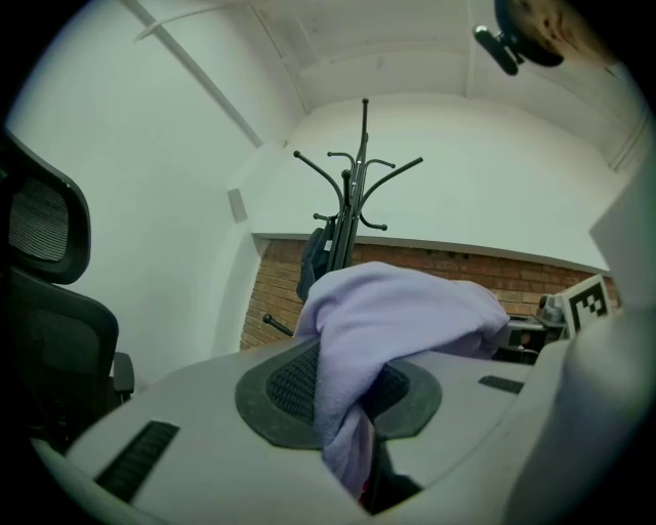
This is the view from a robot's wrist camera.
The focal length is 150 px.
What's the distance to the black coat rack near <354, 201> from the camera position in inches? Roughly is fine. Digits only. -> 15
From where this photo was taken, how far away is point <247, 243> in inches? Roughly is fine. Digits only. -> 38
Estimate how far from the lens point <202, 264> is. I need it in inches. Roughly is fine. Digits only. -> 31
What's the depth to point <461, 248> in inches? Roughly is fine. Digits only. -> 21
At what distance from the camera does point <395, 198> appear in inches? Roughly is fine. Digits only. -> 27
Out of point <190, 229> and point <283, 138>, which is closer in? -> point <190, 229>
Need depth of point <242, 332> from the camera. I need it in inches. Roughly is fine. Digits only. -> 36
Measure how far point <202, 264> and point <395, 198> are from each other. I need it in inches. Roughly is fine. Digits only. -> 45
